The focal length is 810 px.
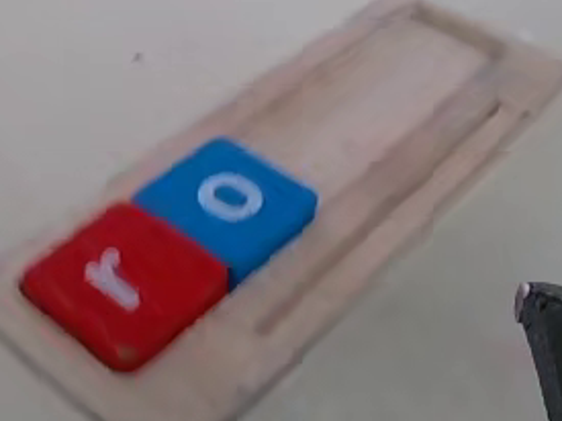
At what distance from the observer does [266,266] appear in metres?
0.17

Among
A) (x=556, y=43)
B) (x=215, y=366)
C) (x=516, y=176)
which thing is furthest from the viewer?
(x=556, y=43)

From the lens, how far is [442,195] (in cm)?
19.7

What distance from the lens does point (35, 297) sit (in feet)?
0.51

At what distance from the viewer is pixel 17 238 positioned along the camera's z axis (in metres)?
0.17

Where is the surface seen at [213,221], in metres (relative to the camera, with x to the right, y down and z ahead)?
(-0.015, 0.003, 0.175)

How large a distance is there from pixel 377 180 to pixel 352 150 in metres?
0.01

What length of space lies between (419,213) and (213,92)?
61mm

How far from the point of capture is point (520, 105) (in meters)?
0.23

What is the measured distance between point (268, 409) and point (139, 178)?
0.07 m

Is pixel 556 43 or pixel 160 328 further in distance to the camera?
pixel 556 43

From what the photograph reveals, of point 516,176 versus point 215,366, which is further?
point 516,176

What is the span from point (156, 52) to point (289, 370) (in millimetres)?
104

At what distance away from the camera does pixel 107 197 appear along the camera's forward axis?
0.585ft

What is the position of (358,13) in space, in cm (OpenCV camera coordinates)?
(2.2, -5.9, 24.8)

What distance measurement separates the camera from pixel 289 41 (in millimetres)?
233

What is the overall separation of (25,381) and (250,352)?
4.3cm

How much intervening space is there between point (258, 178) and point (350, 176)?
0.02 meters

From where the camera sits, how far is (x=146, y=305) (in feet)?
0.52

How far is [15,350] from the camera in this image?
148 mm

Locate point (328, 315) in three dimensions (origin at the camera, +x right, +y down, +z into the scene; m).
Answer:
(0.009, 0.021, 0.165)

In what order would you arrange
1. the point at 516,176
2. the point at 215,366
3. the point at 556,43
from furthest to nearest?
the point at 556,43 > the point at 516,176 > the point at 215,366
